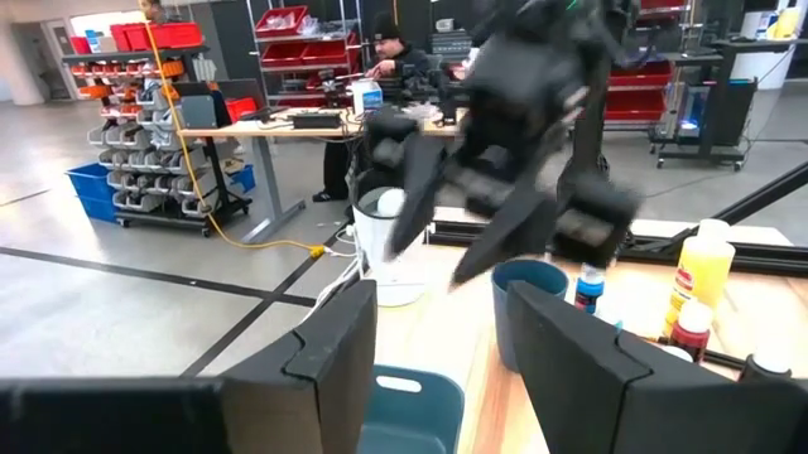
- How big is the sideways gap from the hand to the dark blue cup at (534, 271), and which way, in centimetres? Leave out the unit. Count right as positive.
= 14.0
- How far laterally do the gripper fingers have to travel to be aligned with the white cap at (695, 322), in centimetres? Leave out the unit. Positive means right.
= 28.9
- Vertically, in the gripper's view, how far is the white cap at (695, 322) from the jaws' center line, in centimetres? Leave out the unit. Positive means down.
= 17.9
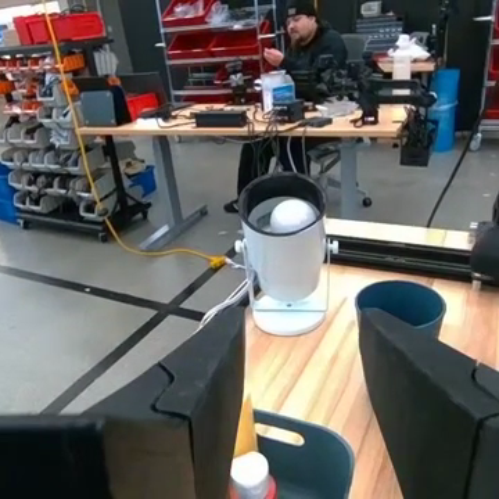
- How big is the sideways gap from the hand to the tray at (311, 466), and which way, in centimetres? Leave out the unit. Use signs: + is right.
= 2.9
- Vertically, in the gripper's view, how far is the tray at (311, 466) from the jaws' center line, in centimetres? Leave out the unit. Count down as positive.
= 24.2
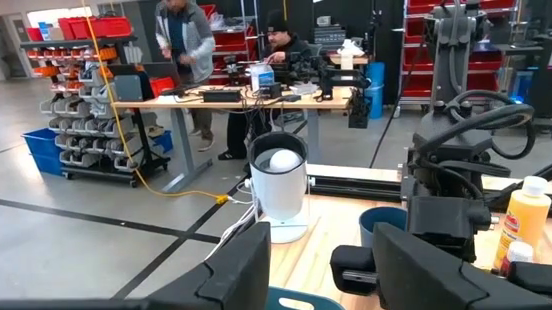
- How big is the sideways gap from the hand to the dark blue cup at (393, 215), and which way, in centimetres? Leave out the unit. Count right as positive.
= 13.8
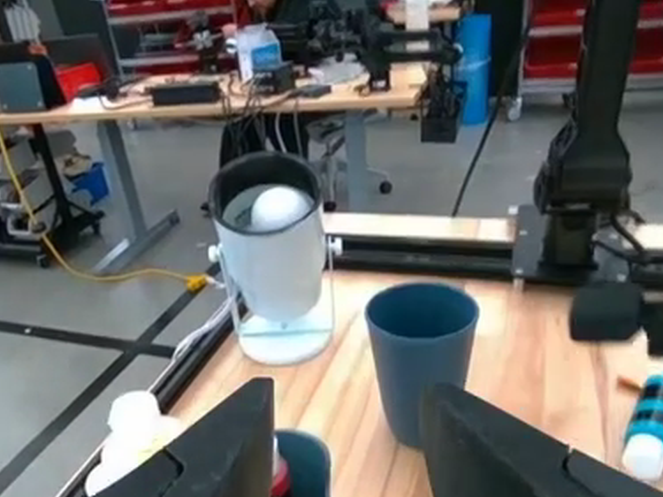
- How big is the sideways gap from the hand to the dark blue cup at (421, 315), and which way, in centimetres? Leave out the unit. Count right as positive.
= 9.2
